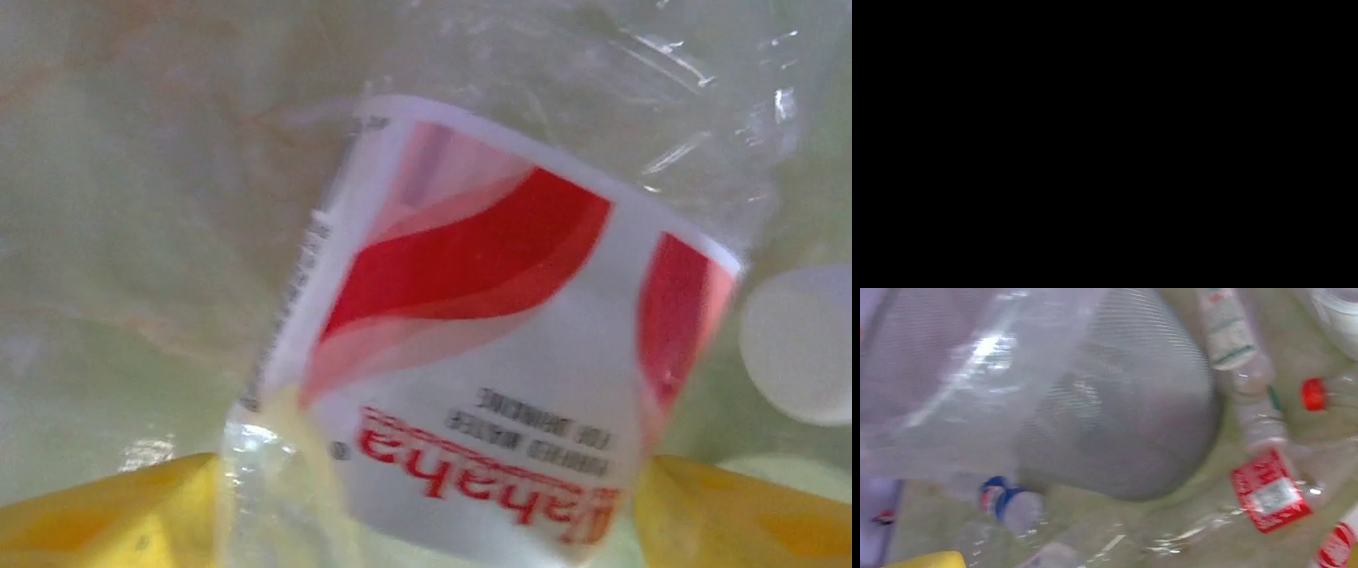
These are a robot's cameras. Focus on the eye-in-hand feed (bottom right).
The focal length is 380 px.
how far from the red-labelled bottle located at (1267,493) are the gripper tips right now
[millimetres] Number only. -> 233
If the gripper were to line up with the green-labelled bottle located at (1223,327), would it shift left or right? -> right
The green-labelled bottle located at (1223,327) is how far from the camera, in millimetres? Number only. -> 390
